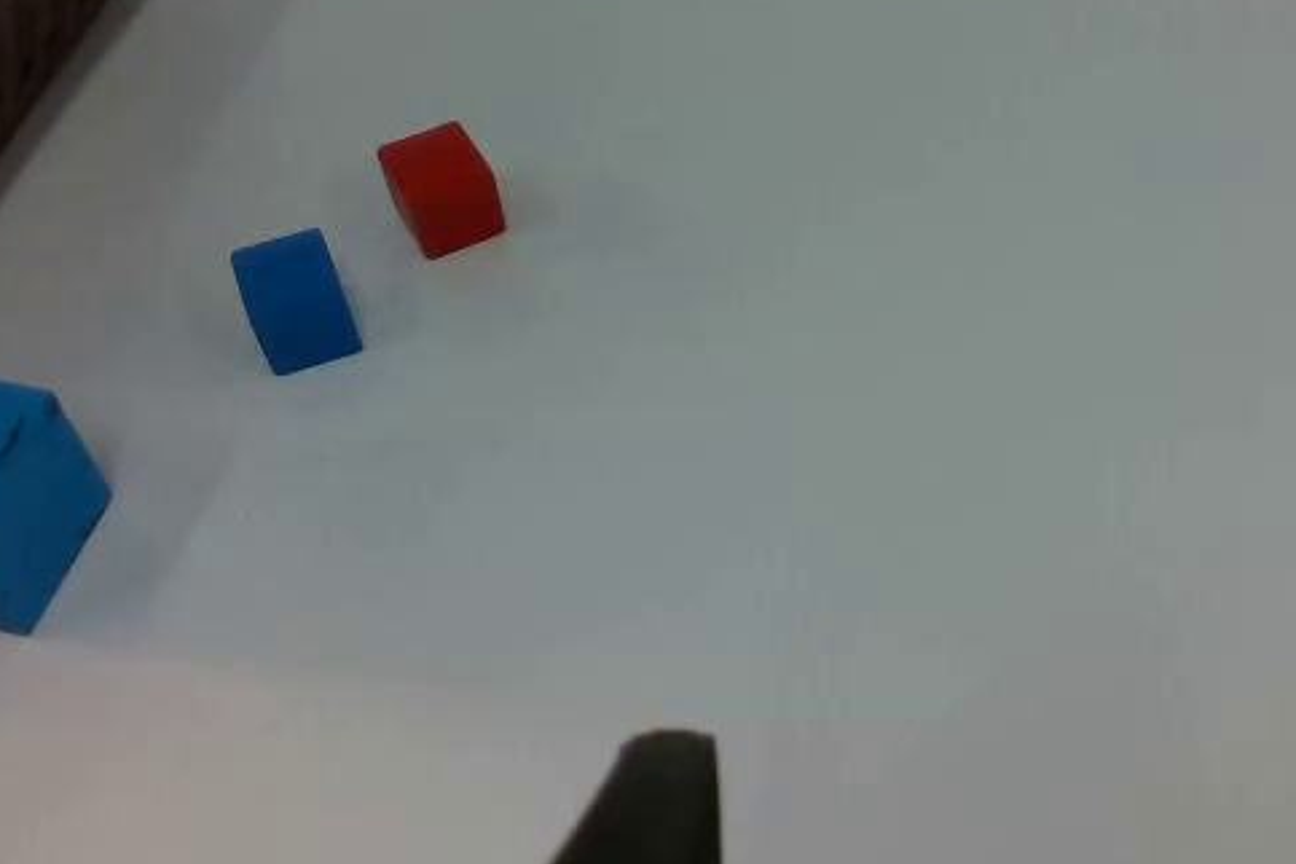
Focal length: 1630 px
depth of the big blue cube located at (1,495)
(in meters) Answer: Depth: 0.431 meters.
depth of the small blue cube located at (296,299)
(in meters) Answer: Depth: 0.495 meters.
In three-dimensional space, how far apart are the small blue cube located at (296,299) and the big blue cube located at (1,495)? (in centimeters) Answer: It's about 10.2 centimeters.
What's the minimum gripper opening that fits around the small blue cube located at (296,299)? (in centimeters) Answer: Best guess: 3.0 centimeters.
